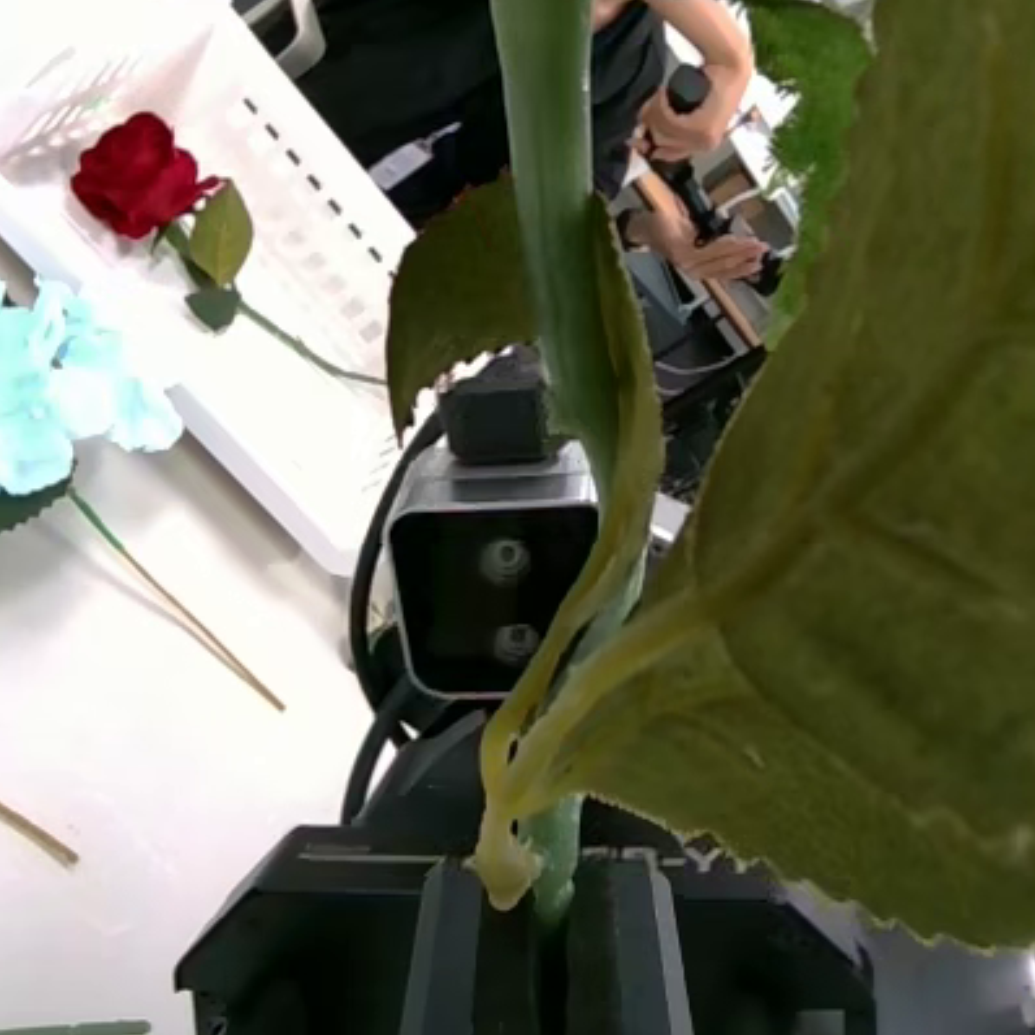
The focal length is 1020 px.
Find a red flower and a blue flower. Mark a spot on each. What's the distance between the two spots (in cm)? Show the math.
Red flower: pixel (136, 178), depth ≈ 64.4 cm
Blue flower: pixel (1, 396), depth ≈ 43.8 cm
Gap in the image plane ≈ 13.7 cm
Depth gap = 64.4 − 43.8 = 20.6 cm
Distance = √(gap in the image plane² + depth gap²) = √(13.7² + 20.6²) = 24.7 cm
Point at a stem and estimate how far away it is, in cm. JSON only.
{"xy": [209, 641], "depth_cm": 56.6}
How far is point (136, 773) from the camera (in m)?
0.48
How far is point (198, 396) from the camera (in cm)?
61.1
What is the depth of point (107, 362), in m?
0.48
